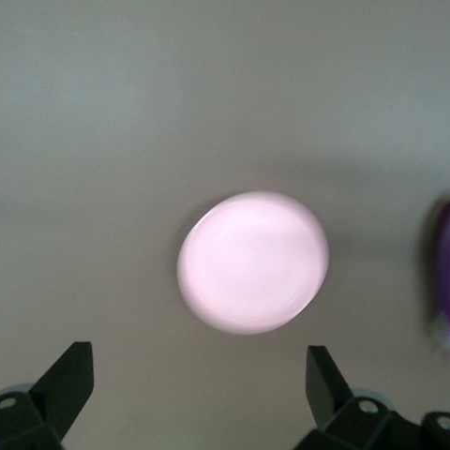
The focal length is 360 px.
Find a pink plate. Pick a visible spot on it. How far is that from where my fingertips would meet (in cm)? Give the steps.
Where the fingertips would meet: pixel (200, 366), depth ≈ 16.4 cm
Pink plate: pixel (254, 257), depth ≈ 51.6 cm
Forward = object depth - fingertip depth = 51.6 - 16.4 = 35.2 cm
Right of the fingertips ≈ 5.5 cm
Down from the fingertips ≈ -2.2 cm
Straight-line distance = sqrt(forward^2 + right^2 + down^2) = sqrt(35.2^2 + 5.5^2 + (-2.2)^2) = 35.7 cm
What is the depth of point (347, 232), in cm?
52.1
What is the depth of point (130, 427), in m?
0.591
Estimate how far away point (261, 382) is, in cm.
57.8
